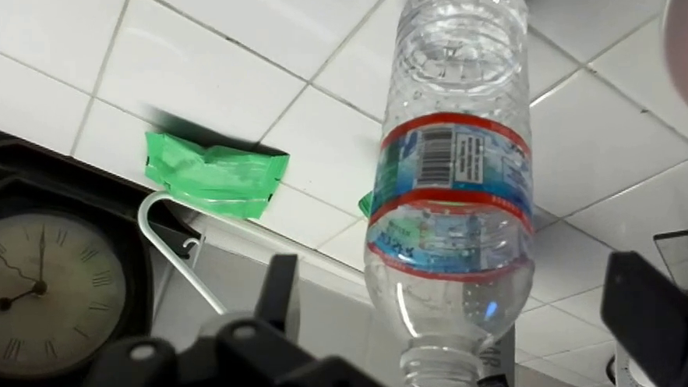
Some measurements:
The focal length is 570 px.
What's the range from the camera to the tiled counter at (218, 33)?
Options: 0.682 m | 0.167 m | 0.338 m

0.338 m

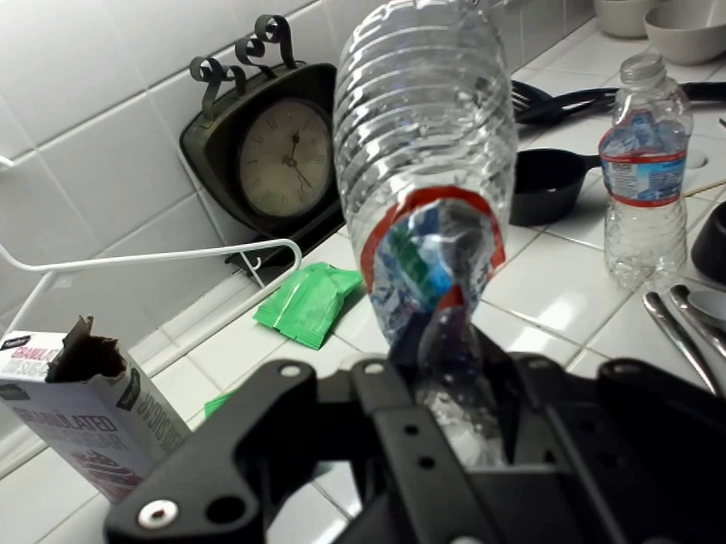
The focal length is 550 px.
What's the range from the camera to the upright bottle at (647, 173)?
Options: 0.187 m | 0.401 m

0.401 m

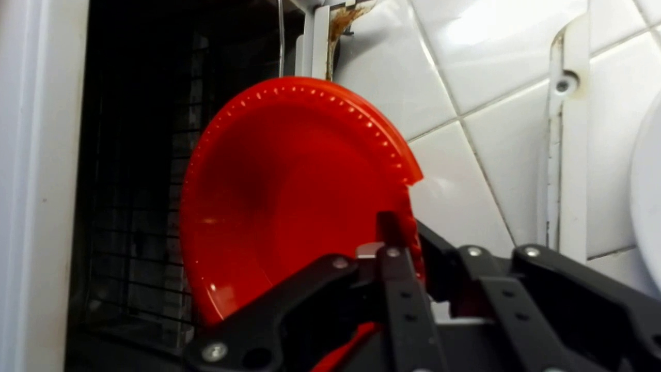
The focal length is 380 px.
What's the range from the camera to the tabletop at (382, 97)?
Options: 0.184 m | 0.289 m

0.289 m

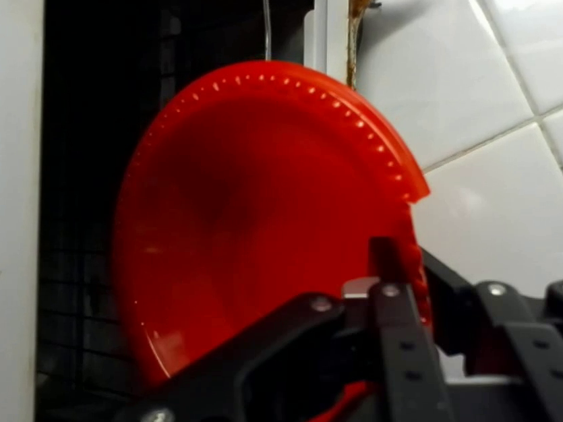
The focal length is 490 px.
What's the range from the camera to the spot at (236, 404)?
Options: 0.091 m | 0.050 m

0.091 m

